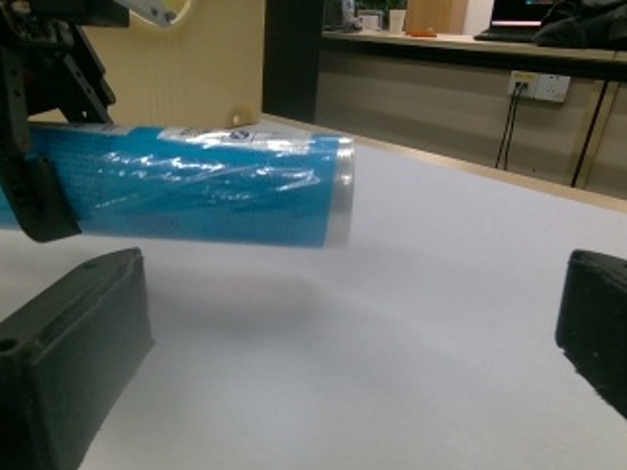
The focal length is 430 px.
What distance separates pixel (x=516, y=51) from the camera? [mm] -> 1347 millimetres or so.
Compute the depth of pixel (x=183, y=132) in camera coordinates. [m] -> Maybe 0.211 metres.
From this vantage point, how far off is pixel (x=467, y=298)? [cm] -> Somewhere near 26.5 centimetres.
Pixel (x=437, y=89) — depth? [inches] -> Roughly 64.9 inches.
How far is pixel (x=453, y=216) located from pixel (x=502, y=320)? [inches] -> Best guess: 5.5 inches.
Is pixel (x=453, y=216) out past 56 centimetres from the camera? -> No.
